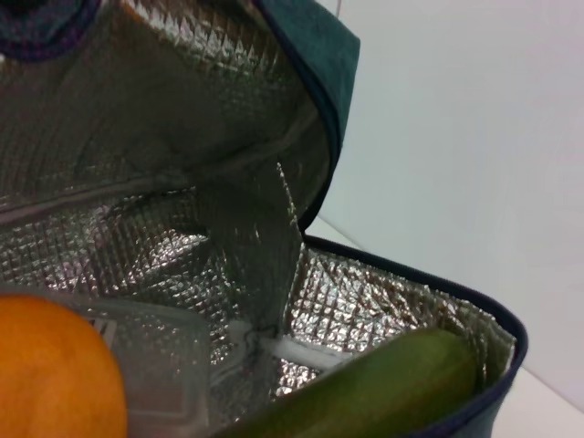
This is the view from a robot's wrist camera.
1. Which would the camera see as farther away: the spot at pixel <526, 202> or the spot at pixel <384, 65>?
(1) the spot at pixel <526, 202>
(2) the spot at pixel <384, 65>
(2) the spot at pixel <384, 65>
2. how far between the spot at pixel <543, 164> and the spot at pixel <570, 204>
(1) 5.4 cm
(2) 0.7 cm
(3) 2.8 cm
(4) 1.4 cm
(3) 2.8 cm
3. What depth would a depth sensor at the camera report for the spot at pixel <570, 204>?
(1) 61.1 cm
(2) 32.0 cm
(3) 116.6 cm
(2) 32.0 cm
